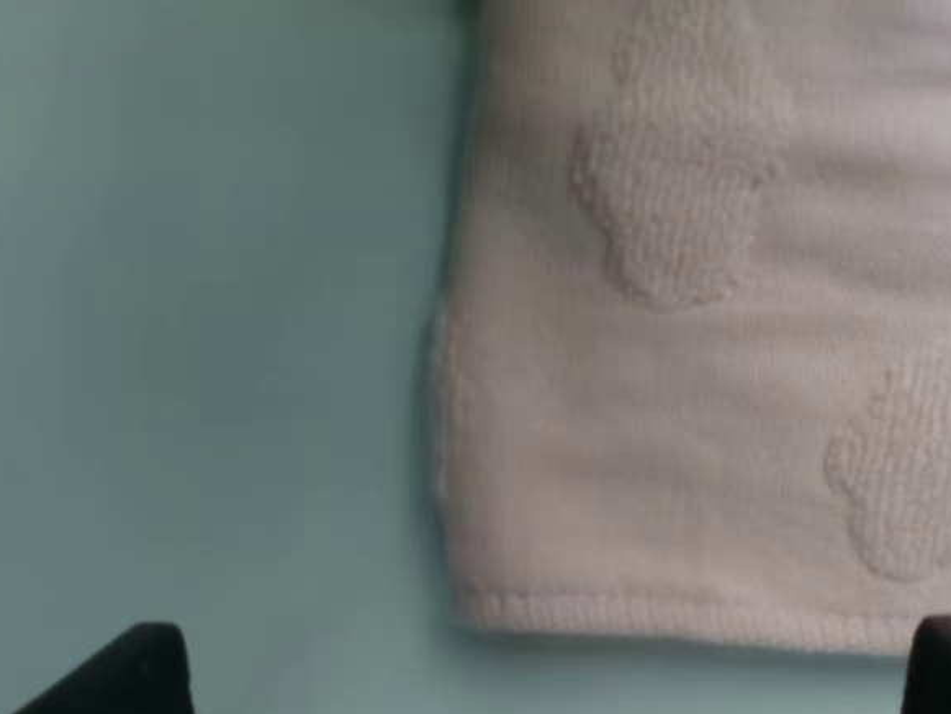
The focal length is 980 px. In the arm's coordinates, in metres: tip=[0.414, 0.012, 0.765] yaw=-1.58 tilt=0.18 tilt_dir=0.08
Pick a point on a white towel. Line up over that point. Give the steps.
White towel: at (737, 326)
Spot straight below the gripper: (545, 561)
Error right in the picture ≈ 0.029 m
Error up in the picture ≈ 0.034 m
Picture right, in the arm's axes = (cos(yaw), sin(yaw)) = (cos(-1.58), sin(-1.58)) = (-0.009, -1.000)
Picture up, in the arm's axes = (-sin(yaw), cos(yaw)) = (1.000, -0.009)
Move = error right * picture right + error up * picture up = 0.029 * (-0.009, -1.000) + 0.034 * (1.000, -0.009) = (0.034, -0.029) m
Goal = tip + move = (0.414, 0.012) + (0.034, -0.029) = (0.448, -0.017) m
Distance to move = sqrt(0.034^2 + (-0.029)^2) = 0.045 m
Lined up before the move (within 0.02 m)? 0.045 >= 0.02, so no
